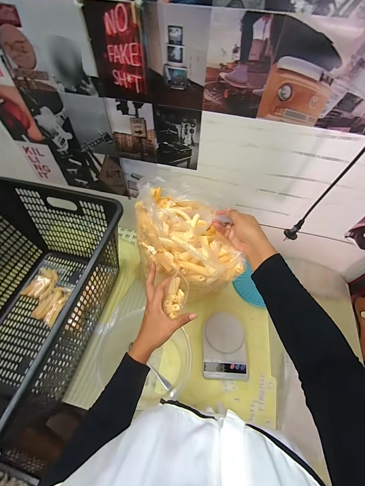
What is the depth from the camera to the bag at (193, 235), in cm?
51.8
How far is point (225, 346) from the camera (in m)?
0.630
